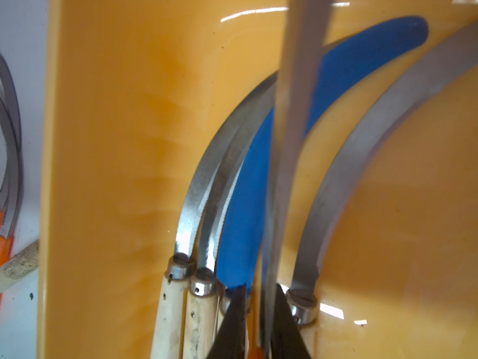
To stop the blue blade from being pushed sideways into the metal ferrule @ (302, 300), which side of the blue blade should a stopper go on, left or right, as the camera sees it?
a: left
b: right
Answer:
a
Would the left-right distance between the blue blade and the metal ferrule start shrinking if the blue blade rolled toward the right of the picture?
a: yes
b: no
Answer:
b
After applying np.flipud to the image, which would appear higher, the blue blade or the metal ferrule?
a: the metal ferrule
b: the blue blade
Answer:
a
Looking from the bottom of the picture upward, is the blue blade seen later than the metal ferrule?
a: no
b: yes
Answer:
b
